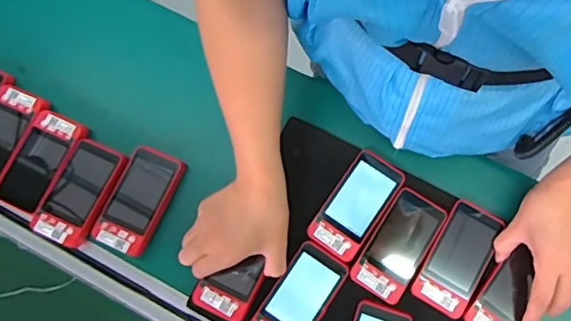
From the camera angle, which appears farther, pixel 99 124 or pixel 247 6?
pixel 99 124

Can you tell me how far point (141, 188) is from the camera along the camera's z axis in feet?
2.102

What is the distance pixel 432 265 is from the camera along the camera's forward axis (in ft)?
1.807

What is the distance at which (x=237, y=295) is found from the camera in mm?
589

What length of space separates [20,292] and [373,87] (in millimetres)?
493

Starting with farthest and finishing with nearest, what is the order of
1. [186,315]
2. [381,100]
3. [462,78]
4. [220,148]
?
[220,148]
[186,315]
[381,100]
[462,78]

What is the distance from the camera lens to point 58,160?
695 mm

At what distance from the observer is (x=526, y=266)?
0.568 meters

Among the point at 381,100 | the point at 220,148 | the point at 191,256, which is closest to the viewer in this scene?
the point at 381,100

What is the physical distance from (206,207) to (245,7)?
0.738 ft

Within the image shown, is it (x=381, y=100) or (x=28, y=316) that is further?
(x=28, y=316)

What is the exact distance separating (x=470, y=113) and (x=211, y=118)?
0.384 metres

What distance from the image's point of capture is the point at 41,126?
26.79 inches

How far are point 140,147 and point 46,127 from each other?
119mm

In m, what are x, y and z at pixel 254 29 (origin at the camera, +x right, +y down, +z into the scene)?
(-0.024, -0.113, 0.441)

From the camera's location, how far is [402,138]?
460 millimetres

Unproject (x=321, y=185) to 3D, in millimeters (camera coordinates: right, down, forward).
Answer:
(45, 28, 592)

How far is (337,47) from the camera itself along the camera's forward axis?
43.5cm

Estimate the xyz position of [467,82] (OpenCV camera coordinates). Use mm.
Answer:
(140, -60, 370)

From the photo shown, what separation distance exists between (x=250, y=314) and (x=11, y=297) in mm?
287

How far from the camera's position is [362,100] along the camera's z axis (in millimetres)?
460

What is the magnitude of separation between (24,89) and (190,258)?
0.337 m

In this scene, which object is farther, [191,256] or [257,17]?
[191,256]
